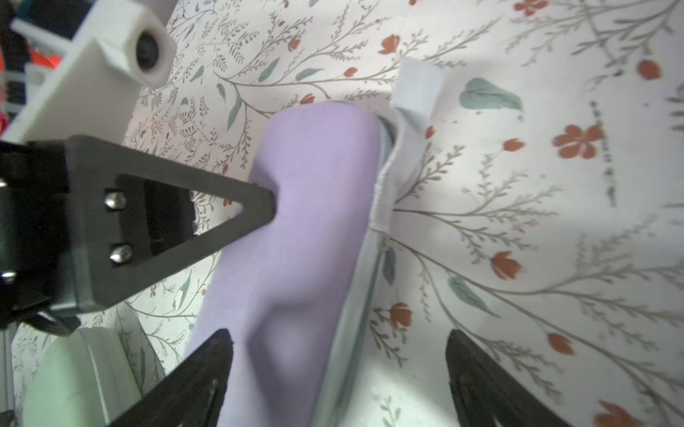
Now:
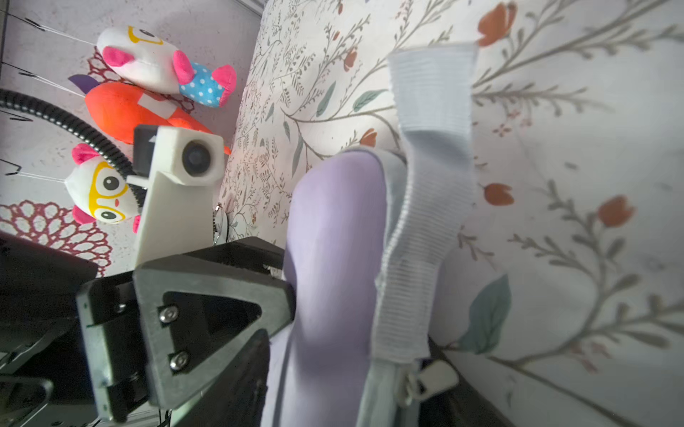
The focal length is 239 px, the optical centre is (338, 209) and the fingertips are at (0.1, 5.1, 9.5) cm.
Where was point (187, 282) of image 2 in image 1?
[155, 168]
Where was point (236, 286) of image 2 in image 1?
[215, 183]
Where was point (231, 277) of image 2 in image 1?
[211, 174]
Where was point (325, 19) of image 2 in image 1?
[271, 7]
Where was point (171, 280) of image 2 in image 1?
[132, 162]
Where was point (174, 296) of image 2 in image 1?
[122, 184]
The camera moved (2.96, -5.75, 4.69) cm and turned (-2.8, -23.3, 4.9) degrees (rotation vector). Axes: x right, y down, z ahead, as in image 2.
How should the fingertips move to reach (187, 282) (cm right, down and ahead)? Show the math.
Same point in image 1: (155, 168)
Lens distortion: small
Corrected for the turn = (155, 168) rotated by (2.8, 23.3, -4.9) degrees = (274, 174)
Shift in y = 174 − 282 = -108 px
Pixels from centre = 174 − 209 = -35 px
Depth = (focal length × move down − pixels from centre × move ahead) / shift = (239 × (-5.75) − (-35) × 4.69) / (-108) = (-1374.25 − (-164.15)) / (-108) = -1210.1 / (-108) = 11.2 cm
Right of the camera ≈ -7.1 cm
Down from the camera ≈ 3.2 cm
From the fingertips = (right, down, depth) − fingertips = (-7.1, 3.2, 11.2) − (0.1, 5.1, 9.5) = (-7.2, -1.9, 1.7) cm
Would closing now pinch that exact spot? no
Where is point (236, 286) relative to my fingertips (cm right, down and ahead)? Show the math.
Same point in image 1: (215, 183)
Lens distortion: small
Corrected for the turn = (215, 183) rotated by (2.8, 23.3, -4.9) degrees = (319, 180)
Shift in y = 180 − 286 = -106 px
Pixels from centre = 180 − 209 = -29 px
Depth = (focal length × move down − pixels from centre × move ahead) / shift = (239 × (-5.75) − (-29) × 4.69) / (-106) = (-1374.25 − (-136.01)) / (-106) = -1238.24 / (-106) = 11.7 cm
Right of the camera ≈ -5.0 cm
Down from the camera ≈ 3.5 cm
From the fingertips = (right, down, depth) − fingertips = (-5.0, 3.5, 11.7) − (0.1, 5.1, 9.5) = (-5.1, -1.6, 2.2) cm
Would closing now pinch that exact spot? no
